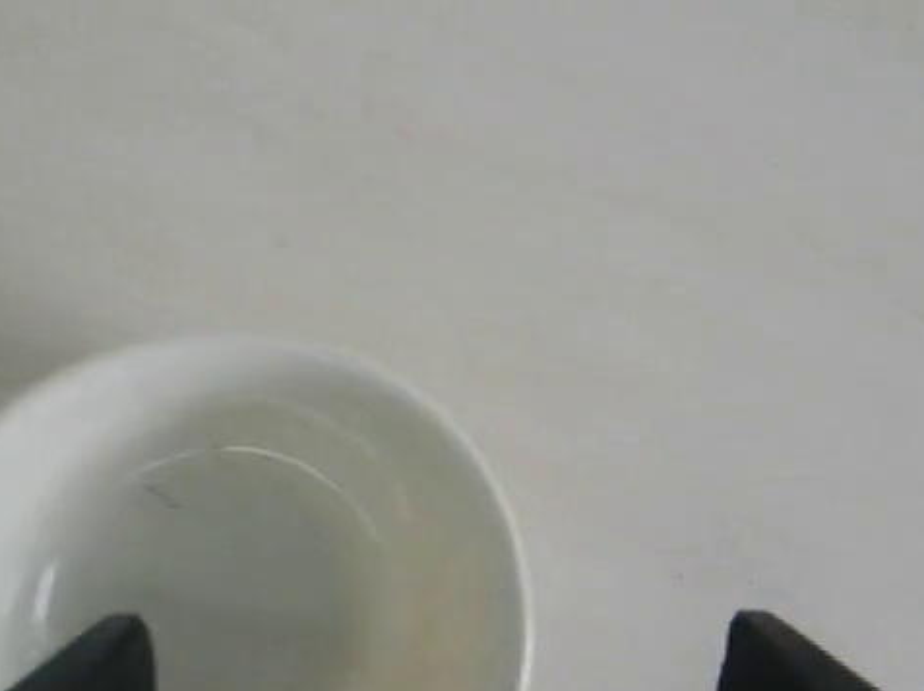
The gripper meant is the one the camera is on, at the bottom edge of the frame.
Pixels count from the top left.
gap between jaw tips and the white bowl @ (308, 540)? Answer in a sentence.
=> I'd put it at 13.0 centimeters.
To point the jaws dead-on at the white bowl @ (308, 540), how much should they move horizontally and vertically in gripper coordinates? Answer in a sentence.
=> The gripper should go 3.4 centimeters left and 4.2 centimeters down.
